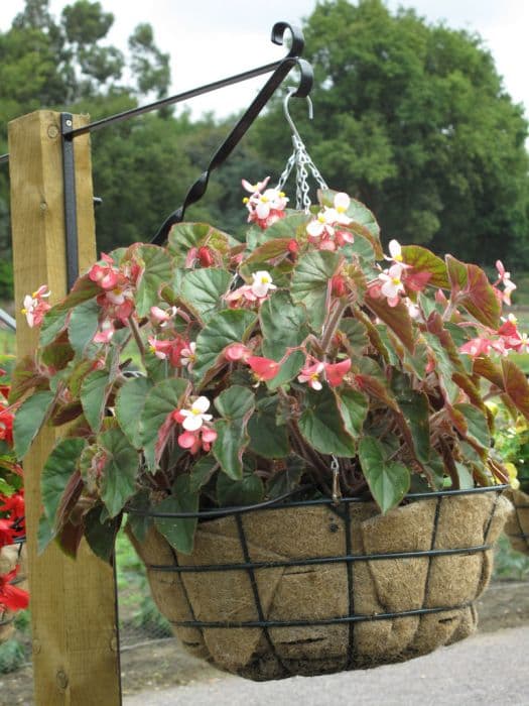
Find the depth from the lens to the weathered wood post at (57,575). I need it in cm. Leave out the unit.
185.9

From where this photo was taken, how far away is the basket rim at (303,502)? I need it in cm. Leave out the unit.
149.6

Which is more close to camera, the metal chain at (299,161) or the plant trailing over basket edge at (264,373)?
plant trailing over basket edge

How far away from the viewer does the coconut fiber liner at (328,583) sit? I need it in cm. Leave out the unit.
151.3

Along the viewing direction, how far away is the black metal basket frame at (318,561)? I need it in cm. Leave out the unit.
150.8

